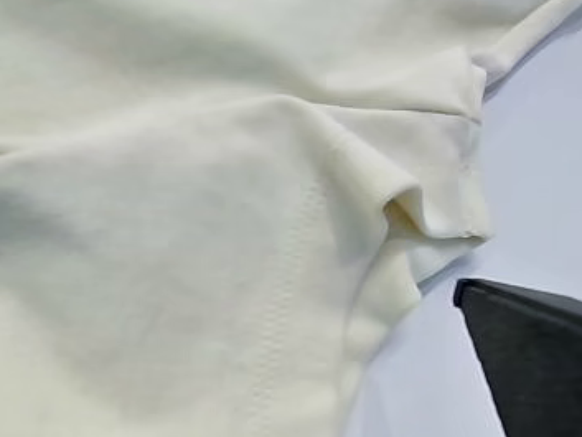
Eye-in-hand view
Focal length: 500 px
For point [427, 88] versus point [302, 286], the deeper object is point [427, 88].
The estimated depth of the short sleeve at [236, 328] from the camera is 0.103 m.
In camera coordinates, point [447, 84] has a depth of 0.160 m.
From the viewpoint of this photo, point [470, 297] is 0.098 m away.
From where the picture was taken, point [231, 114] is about 0.112 m away.
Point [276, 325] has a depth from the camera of 0.108 m.
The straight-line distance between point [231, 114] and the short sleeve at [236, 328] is 0.047 m.
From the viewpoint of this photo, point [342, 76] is 0.148 m away.
